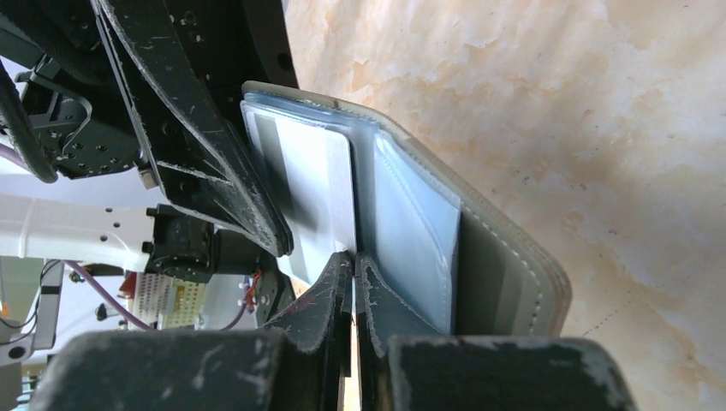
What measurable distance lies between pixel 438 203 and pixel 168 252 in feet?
1.365

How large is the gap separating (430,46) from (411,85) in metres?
0.029

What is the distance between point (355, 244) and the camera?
0.138m

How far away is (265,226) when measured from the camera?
0.150 meters

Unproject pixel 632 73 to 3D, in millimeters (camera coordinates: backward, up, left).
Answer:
(-143, 53, -105)

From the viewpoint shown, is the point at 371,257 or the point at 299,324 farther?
the point at 371,257

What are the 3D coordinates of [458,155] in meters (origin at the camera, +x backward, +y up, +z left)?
(-0.221, 0.031, -0.057)

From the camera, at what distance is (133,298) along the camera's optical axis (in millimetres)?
873

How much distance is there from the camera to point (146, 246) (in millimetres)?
420

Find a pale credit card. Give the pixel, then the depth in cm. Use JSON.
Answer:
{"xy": [312, 184], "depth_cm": 14.1}

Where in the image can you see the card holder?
[496,265]

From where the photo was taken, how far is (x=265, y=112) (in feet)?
0.458

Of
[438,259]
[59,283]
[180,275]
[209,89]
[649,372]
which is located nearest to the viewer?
[438,259]

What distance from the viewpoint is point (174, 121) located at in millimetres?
170

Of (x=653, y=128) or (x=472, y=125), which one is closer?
(x=653, y=128)

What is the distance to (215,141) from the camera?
0.482 feet

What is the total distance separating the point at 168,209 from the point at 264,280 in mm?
150

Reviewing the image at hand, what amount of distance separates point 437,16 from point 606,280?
7.80 inches

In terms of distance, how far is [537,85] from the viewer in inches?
7.06
